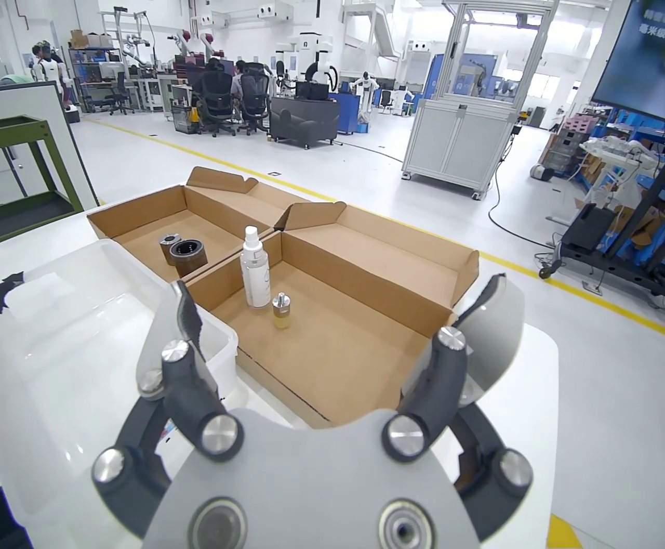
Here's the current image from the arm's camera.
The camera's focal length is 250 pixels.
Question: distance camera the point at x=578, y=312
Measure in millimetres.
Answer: The point at x=578, y=312 sits about 1218 mm away.

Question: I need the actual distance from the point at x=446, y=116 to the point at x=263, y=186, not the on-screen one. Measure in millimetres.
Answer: It's about 2166 mm.

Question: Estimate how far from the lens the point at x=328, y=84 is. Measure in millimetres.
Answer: Looks like 3083 mm.

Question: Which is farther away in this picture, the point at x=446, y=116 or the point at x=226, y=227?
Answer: The point at x=446, y=116 is deeper.

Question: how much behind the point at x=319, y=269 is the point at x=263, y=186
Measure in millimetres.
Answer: About 301 mm.

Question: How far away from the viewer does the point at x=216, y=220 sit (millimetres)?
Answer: About 570 mm from the camera.

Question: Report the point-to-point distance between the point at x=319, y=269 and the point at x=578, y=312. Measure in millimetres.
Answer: I'd say 1580 mm.

